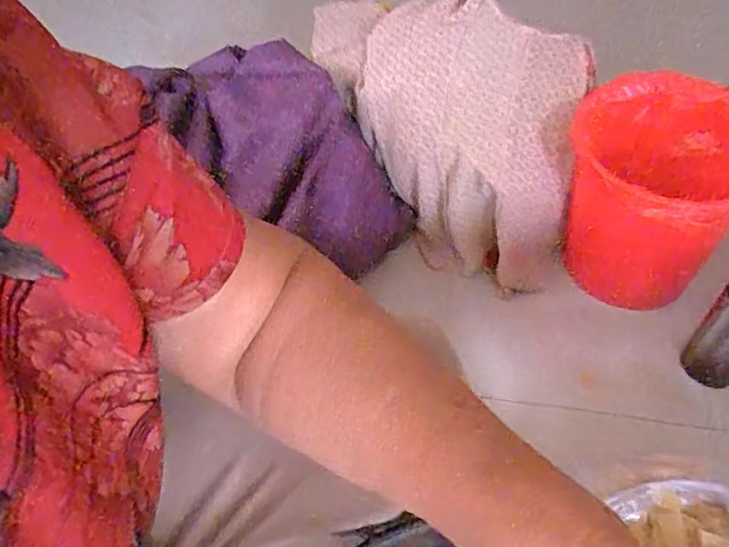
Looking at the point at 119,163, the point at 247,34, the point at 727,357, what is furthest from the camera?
the point at 247,34

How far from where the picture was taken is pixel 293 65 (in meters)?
0.897

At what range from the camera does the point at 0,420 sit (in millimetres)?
188

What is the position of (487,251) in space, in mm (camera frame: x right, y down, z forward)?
(196, -35, 912)

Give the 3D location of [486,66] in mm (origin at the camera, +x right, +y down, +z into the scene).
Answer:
(179, -305, 825)

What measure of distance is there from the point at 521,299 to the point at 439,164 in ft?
0.830

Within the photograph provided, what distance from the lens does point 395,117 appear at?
34.02 inches

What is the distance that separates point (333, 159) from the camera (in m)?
0.942

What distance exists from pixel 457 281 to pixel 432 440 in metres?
0.735

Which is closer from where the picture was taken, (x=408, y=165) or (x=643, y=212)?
(x=643, y=212)

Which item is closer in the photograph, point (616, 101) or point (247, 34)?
point (616, 101)

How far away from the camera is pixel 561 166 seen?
82.5cm

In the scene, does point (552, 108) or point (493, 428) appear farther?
point (552, 108)

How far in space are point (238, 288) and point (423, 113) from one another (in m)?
0.620

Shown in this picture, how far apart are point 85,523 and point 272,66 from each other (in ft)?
2.628

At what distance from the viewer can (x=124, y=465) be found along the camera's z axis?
241 millimetres

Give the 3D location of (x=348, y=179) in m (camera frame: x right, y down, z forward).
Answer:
(-0.027, -0.160, 0.965)

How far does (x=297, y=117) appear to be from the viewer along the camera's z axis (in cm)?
91.3

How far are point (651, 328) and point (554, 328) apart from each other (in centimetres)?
13.6

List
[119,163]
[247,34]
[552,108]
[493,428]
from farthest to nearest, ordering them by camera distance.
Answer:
[247,34]
[552,108]
[493,428]
[119,163]

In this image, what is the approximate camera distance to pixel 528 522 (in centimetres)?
19.4

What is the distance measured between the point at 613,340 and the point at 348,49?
605mm

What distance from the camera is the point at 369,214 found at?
1000mm
